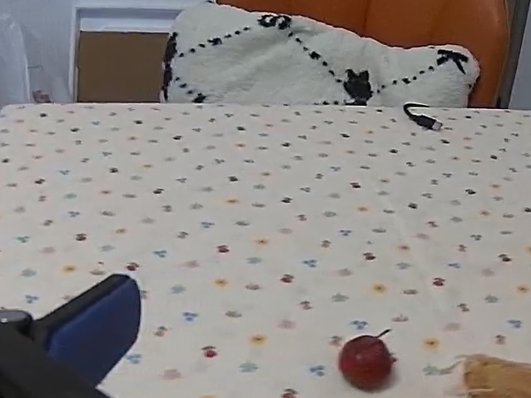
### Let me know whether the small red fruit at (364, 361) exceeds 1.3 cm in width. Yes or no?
Yes

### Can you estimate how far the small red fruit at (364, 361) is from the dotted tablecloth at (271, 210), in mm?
162 mm

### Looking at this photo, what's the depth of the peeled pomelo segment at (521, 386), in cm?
25.3 cm

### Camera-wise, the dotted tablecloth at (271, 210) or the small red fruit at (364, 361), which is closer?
The small red fruit

